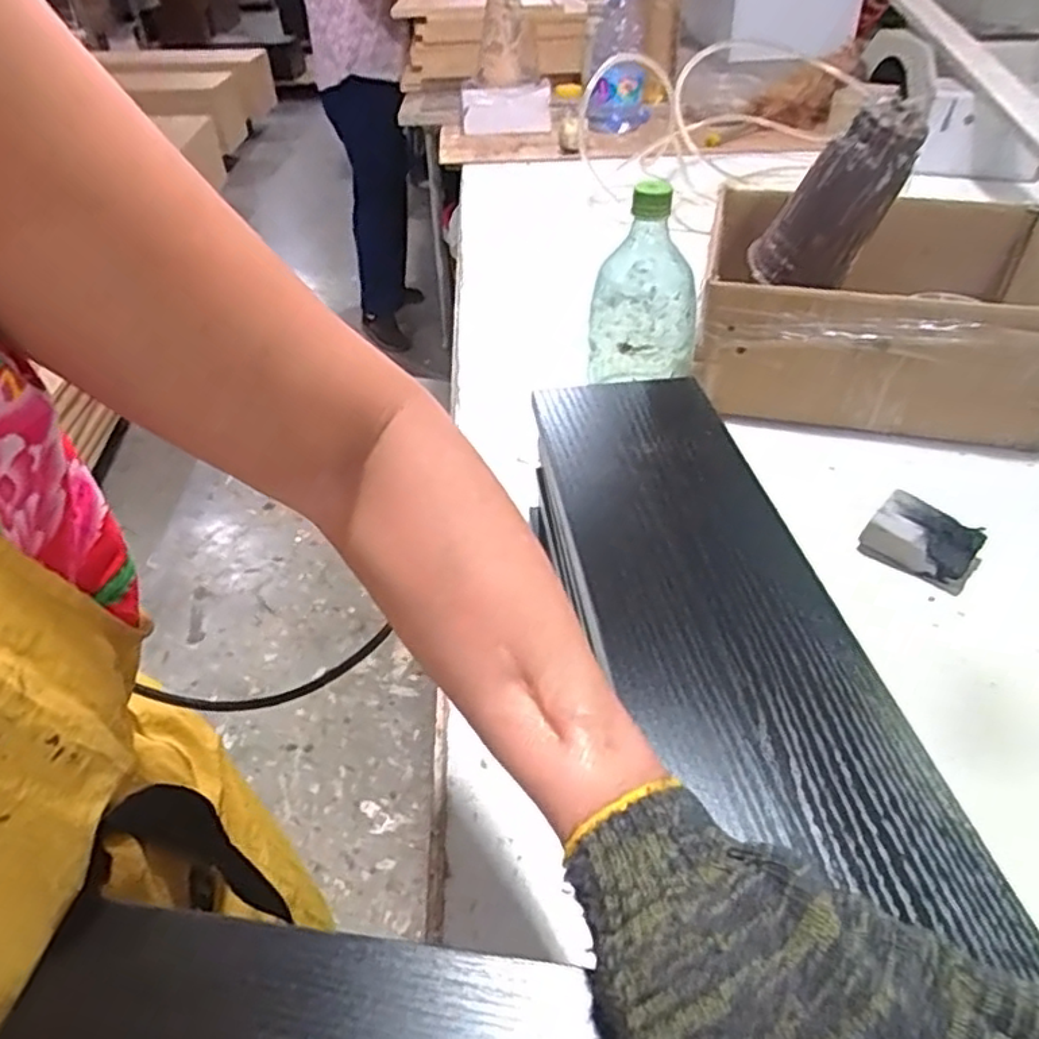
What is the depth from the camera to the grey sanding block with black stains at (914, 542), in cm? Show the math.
Opposite edges: (871, 516), (976, 568)
True span across the line of sight: about 8.4 cm
Span in pixels = sqrt((976 - 871)^2 + (568 - 516)^2) = 117 px
Focal length: about 750 px
Distance from the camera = focal length * true span / span in pixels = 750 * 8.4 / 117 = 53.8 cm
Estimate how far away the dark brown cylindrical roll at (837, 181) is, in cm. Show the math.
Opposite edges: (916, 102), (777, 286)
True span across the line of sight: about 19.1 cm
Span in pixels = sqrt((916 - 777)^2 + (286 - 102)^2) = 231 px
Distance from the camera = focal length * true span / span in pixels = 750 * 19.1 / 231 = 62.0 cm
